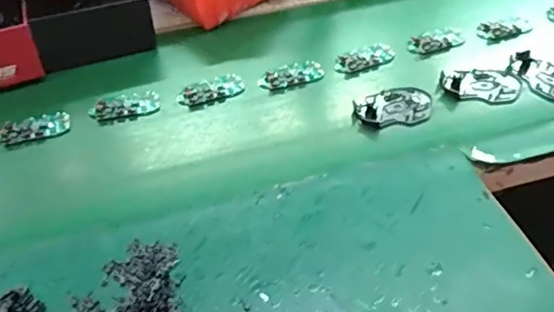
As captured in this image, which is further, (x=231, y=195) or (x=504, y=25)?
(x=504, y=25)

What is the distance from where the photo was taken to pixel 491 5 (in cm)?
92.7

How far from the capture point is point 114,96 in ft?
2.526

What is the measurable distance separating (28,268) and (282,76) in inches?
17.09

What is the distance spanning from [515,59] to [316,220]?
44.7 cm

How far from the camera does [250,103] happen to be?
0.765 m

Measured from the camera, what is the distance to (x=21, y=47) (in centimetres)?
75.6

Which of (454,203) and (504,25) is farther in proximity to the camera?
(504,25)

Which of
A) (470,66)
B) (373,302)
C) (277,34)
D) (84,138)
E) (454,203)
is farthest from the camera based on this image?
(277,34)

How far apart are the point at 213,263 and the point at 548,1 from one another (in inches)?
30.14

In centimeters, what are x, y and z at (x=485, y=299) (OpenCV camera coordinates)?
(21.1, 14.6, 54.0)

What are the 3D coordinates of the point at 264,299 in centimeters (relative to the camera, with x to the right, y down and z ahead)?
(-1.3, 14.6, 53.4)

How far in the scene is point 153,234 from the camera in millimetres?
590

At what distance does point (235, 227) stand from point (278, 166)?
0.111 meters

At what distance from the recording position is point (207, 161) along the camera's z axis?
0.689 metres

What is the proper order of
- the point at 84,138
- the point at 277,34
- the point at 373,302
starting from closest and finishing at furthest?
the point at 373,302 → the point at 84,138 → the point at 277,34

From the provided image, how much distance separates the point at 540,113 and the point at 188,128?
489 mm

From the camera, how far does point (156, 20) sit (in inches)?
34.92

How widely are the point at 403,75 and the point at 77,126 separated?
19.14 inches

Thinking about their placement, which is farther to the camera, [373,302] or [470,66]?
[470,66]

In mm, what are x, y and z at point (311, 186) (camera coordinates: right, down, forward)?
(42, 38, 641)

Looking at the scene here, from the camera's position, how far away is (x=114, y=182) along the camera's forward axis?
0.653 meters

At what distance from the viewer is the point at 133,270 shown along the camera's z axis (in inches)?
21.89
